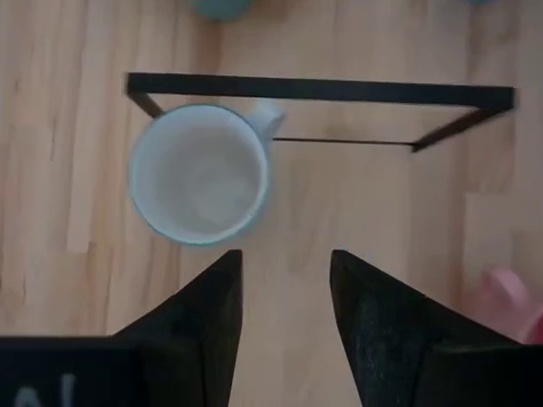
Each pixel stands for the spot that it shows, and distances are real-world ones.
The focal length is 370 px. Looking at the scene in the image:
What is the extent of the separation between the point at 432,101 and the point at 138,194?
16.9cm

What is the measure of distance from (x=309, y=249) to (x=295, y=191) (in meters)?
0.058

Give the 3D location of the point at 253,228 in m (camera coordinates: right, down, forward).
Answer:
(-0.018, 0.024, 0.365)

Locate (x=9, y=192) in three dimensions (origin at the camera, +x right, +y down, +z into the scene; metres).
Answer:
(-0.268, -0.011, 0.367)

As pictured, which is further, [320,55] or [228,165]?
[320,55]

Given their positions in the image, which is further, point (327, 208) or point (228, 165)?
point (327, 208)

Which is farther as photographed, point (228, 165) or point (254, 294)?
point (254, 294)

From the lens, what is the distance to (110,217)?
36.6 cm

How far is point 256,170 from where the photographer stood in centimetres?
22.0

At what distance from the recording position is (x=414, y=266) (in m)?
0.364

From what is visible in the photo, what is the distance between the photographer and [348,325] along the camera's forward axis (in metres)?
0.092

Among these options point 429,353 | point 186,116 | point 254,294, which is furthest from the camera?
point 254,294

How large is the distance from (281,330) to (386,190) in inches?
6.73

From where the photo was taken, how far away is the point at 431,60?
37.7 cm

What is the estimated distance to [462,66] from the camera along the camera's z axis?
14.84 inches

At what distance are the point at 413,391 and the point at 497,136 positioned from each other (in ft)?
1.249

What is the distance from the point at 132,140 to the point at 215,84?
21.1 cm

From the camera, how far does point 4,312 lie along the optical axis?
36.0 cm

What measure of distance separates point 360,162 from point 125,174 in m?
0.236

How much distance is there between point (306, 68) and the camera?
376mm

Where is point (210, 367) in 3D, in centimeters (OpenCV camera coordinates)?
(-1.0, 2.8, 6.2)

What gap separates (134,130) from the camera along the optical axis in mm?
371

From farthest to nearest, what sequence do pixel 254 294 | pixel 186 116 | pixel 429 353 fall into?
pixel 254 294
pixel 186 116
pixel 429 353
